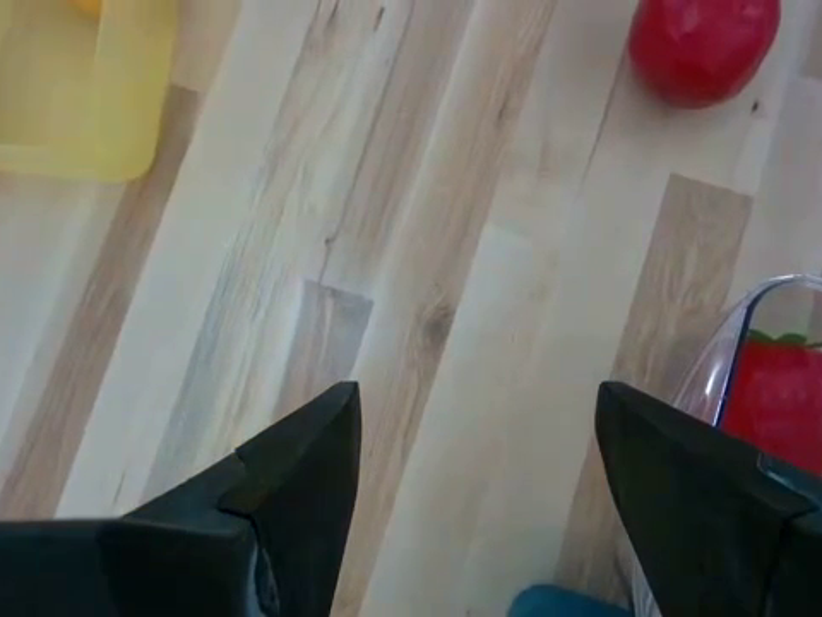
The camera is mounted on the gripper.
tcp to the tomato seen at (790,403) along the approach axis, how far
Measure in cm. 10 cm
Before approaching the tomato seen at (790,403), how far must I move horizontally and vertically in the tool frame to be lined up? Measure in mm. right by 136 mm / down by 54 mm
